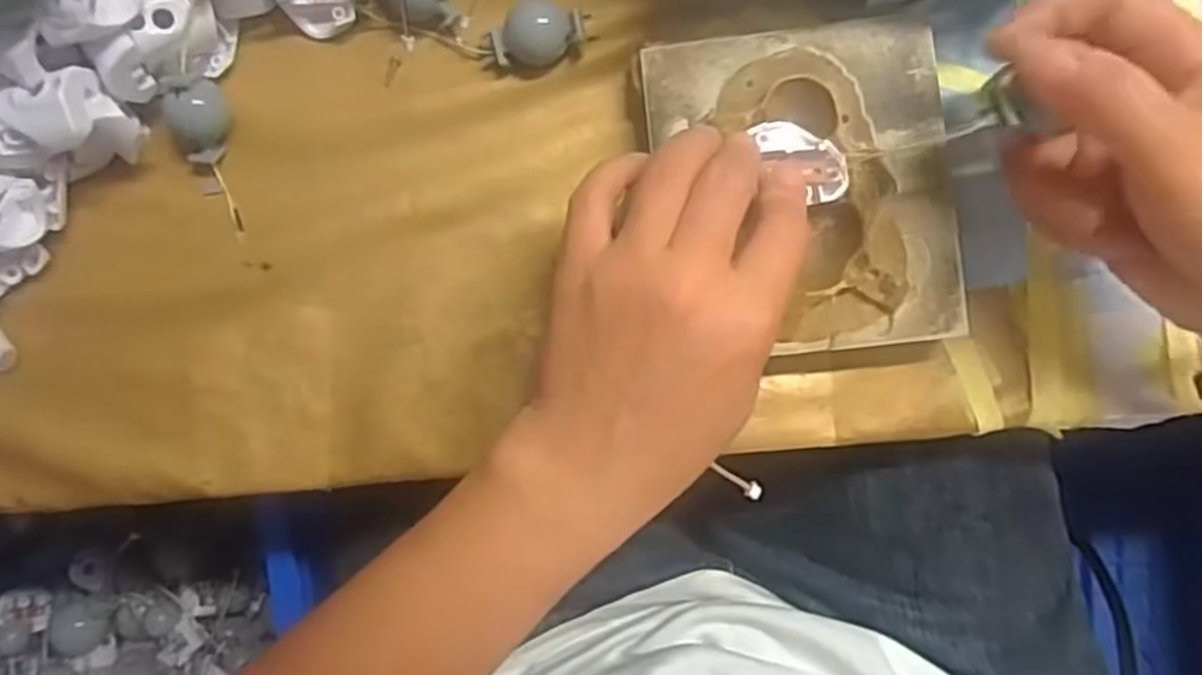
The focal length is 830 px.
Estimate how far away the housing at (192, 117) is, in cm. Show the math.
Endpoints: (199, 77), (199, 166)
True size ≈ 3.4 cm
Size in the image = 166 − 77 = 89 px
Distance = focal length × true size / size in the image = 830 × 3.4 / 89 = 31.7 cm
